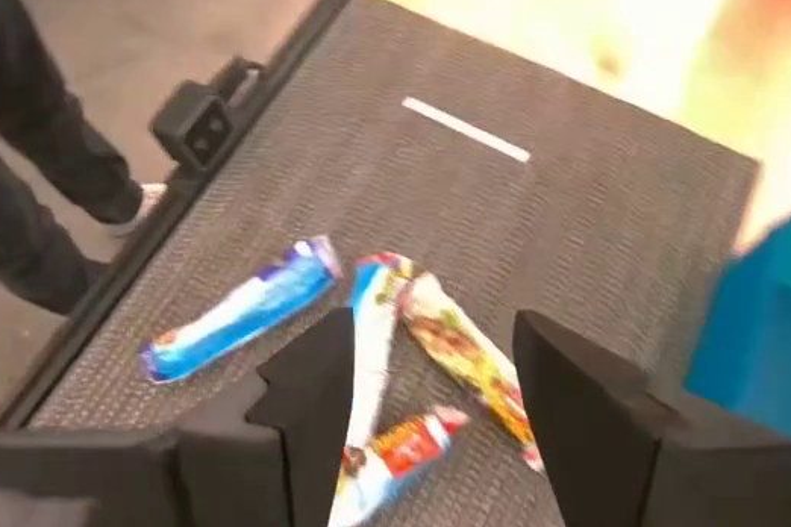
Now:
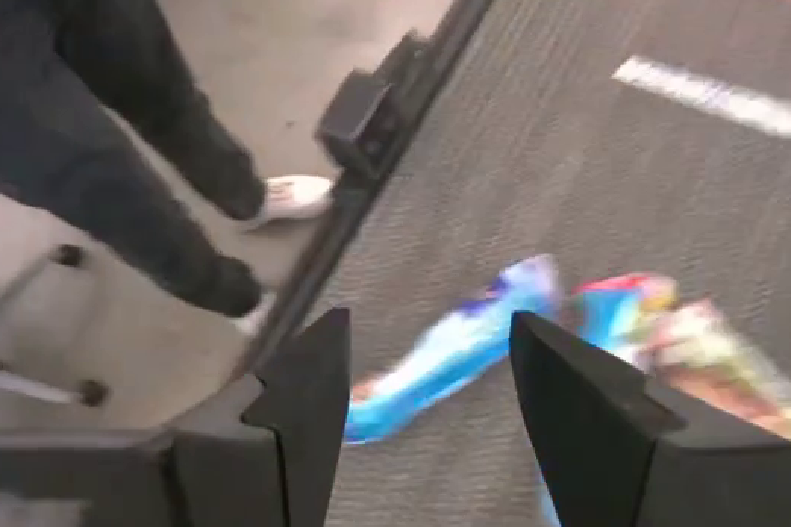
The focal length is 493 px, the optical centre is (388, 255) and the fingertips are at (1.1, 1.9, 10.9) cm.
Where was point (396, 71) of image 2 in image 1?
[226, 84]
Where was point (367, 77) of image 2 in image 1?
[200, 86]
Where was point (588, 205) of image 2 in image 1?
[369, 203]
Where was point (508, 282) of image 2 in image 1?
[296, 255]
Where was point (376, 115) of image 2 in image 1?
[204, 118]
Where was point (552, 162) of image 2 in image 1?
[347, 169]
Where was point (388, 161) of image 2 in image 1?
[217, 159]
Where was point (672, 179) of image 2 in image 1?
[432, 187]
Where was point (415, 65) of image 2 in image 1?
[247, 83]
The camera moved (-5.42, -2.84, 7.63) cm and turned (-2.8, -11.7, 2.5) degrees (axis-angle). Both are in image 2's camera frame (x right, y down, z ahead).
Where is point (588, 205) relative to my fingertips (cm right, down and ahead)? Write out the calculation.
Match in image 1: (369, 203)
Lens distortion: small
Without the rotation = (369, 203) rotated by (2.8, 11.7, -2.5) degrees = (468, 176)
Disparity in x = 468 - 588 = -120 px
Pixels from centre = 468 - 388 = 80 px
Depth = (focal length * move right - pixels from centre * move ahead) / disparity = (493 * (-5.42) - 80 * 7.63) / (-120) = (-2672.06 - 610.4) / (-120) = -3282.46 / (-120) = 27.4 cm
Right of the camera = (x - centre x) * depth / focal length = (588 - 388) * 27.4 / 493 = 11.1 cm
Down from the camera = (y - centre y) * depth / focal length = (205 - 255) * 27.4 / 493 = -2.8 cm
Offset = (right, down, depth) - fingertips = (11.1, -2.8, 27.4) - (1.1, 1.9, 10.9) = (10.0, -4.7, 16.5) cm
If I closed now, would that point be between the fingertips? no
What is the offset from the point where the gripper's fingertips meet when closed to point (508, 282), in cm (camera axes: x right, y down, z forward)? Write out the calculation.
Match in image 1: (296, 255)
Lens distortion: small
Without the rotation = (296, 255) rotated by (2.8, 11.7, -2.5) degrees = (397, 233)
Disparity in x = 397 - 508 = -111 px
Pixels from centre = 397 - 388 = 9 px
Depth = (focal length * move right - pixels from centre * move ahead) / disparity = (493 * (-5.42) - 9 * 7.63) / (-111) = (-2672.06 - 68.67) / (-111) = -2740.73 / (-111) = 24.7 cm
Right of the camera = (x - centre x) * depth / focal length = (508 - 388) * 24.7 / 493 = 6.0 cm
Down from the camera = (y - centre y) * depth / focal length = (282 - 255) * 24.7 / 493 = 1.4 cm
Offset = (right, down, depth) - fingertips = (6.0, 1.4, 24.7) - (1.1, 1.9, 10.9) = (4.9, -0.5, 13.8) cm
If I closed now, would that point be between the fingertips? no
